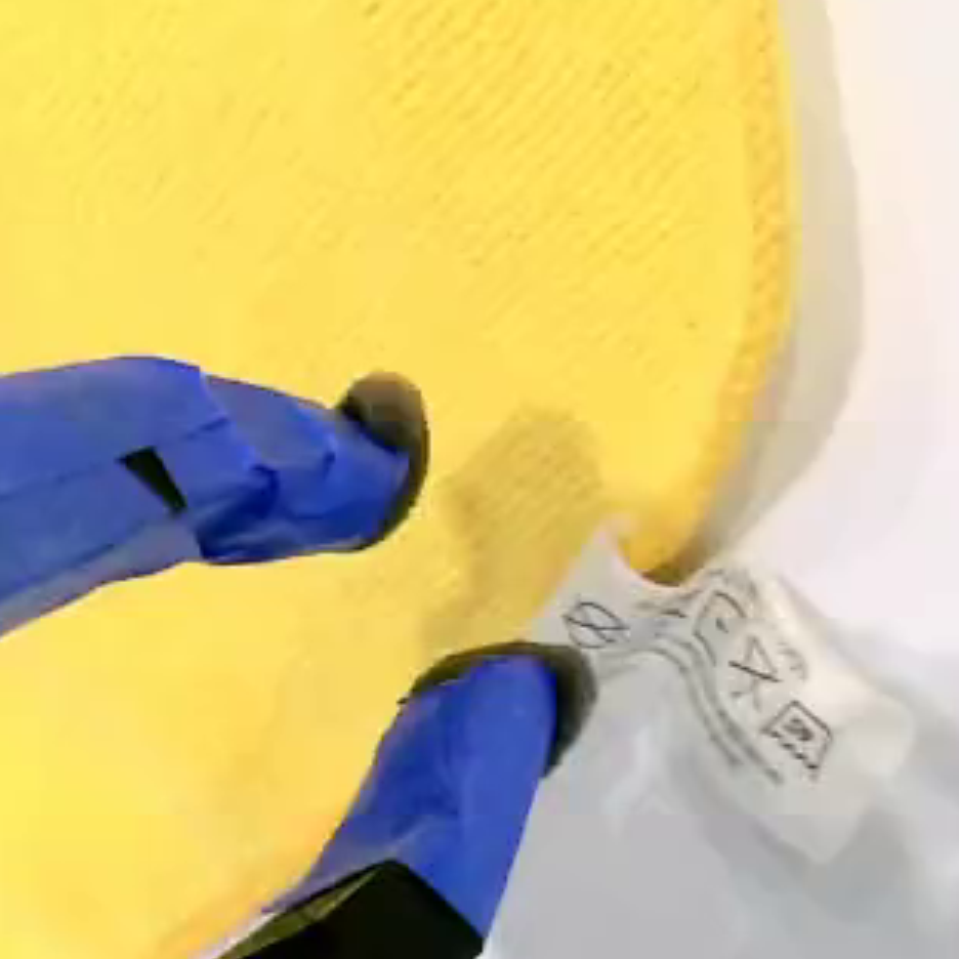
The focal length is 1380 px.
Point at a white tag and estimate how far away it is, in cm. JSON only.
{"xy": [797, 736], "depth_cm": 16.6}
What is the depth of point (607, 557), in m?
0.164
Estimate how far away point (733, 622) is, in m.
0.166
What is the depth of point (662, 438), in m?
0.167
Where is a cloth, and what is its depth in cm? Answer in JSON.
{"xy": [293, 87], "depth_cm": 18.3}
